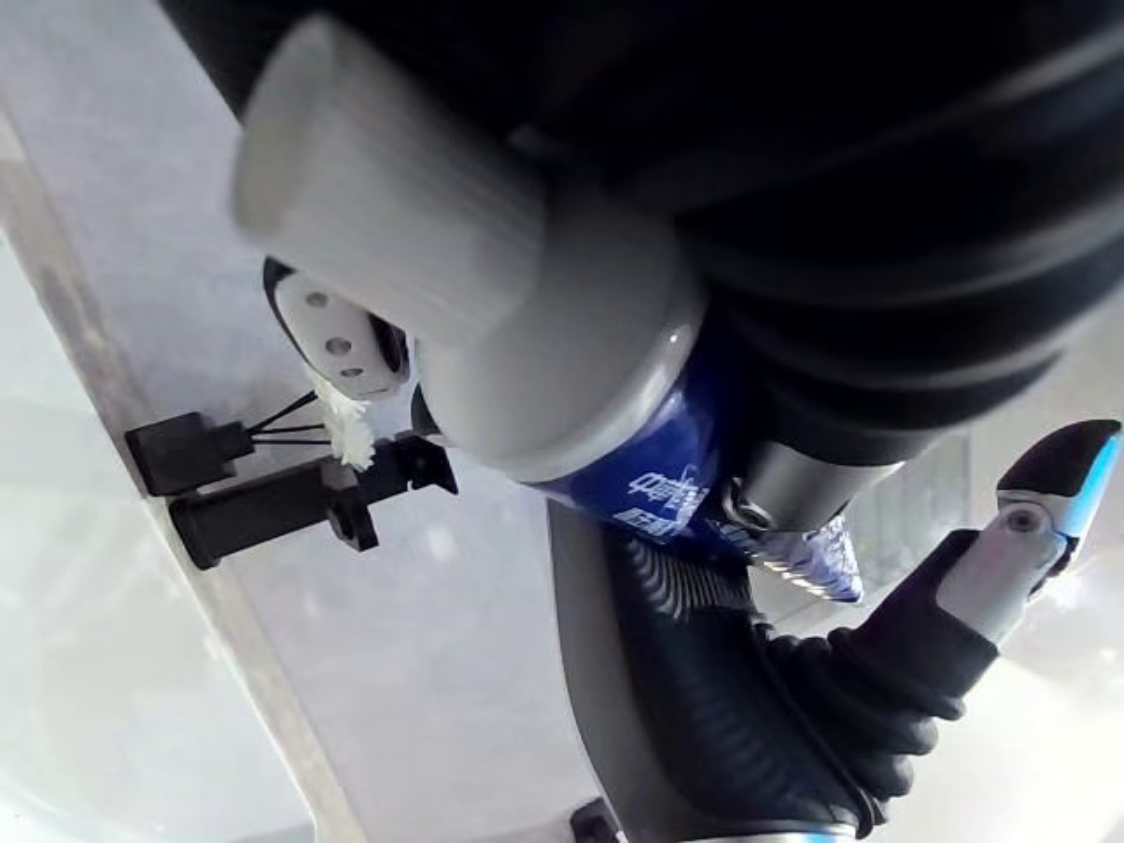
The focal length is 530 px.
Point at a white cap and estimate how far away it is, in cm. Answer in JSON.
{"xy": [364, 185], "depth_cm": 5.1}
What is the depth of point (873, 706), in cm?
14.6
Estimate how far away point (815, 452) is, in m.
0.085
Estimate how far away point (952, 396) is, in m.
0.066
